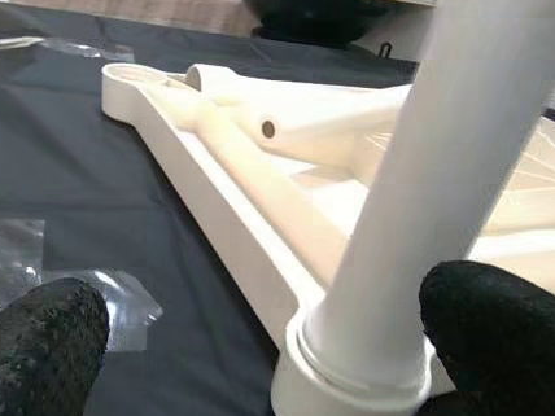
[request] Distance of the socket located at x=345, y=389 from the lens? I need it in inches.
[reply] Its depth is about 6.9 in.
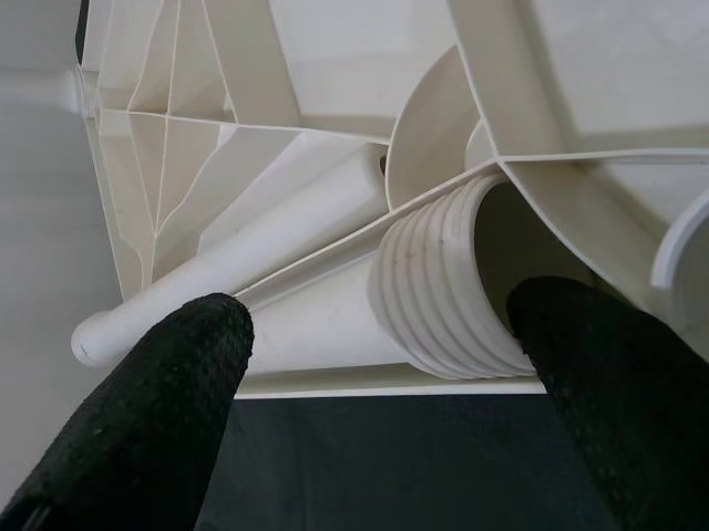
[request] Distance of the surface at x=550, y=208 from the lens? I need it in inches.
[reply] Its depth is about 3.5 in.
